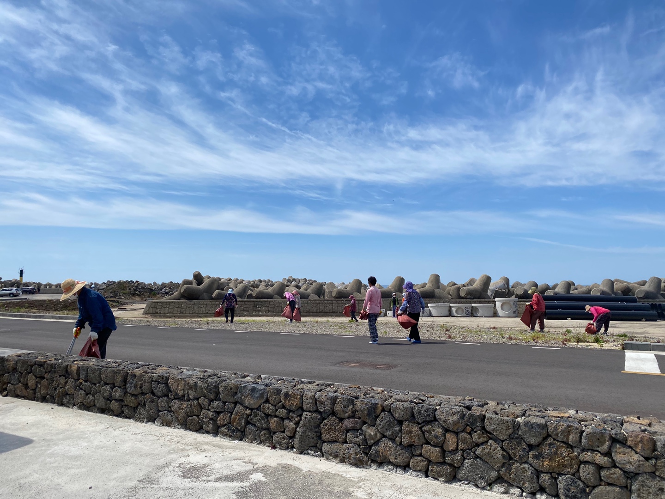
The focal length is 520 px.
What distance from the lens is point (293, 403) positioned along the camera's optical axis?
557 cm

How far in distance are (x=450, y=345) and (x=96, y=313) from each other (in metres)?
9.14

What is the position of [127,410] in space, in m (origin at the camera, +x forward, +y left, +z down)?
(7.03, 2.75, 2.15)

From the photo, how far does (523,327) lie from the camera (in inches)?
792

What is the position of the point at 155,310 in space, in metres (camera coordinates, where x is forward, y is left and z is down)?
(33.38, 11.25, 3.87)

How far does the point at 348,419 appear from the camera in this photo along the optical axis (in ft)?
17.1

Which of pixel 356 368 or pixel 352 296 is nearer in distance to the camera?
pixel 356 368

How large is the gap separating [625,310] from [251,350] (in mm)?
17739

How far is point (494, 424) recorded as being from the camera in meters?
4.47

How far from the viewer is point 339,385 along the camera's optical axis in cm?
584

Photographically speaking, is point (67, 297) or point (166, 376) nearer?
point (166, 376)

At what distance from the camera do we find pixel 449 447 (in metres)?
4.68

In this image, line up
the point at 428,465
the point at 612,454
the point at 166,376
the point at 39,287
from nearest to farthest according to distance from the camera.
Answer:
1. the point at 612,454
2. the point at 428,465
3. the point at 166,376
4. the point at 39,287

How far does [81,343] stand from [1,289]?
68316 millimetres

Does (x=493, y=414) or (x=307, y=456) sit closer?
(x=493, y=414)

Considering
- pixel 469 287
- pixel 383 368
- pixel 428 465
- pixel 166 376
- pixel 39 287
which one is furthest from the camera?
pixel 39 287

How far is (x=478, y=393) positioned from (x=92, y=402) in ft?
18.3

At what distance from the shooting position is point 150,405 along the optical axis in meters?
6.77

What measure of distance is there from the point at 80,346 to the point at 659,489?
15091mm

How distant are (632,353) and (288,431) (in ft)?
33.8

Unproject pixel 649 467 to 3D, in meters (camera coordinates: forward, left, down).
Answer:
(3.86, -2.33, 1.60)

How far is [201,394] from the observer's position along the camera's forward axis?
6305 millimetres

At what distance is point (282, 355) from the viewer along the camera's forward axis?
12.5m
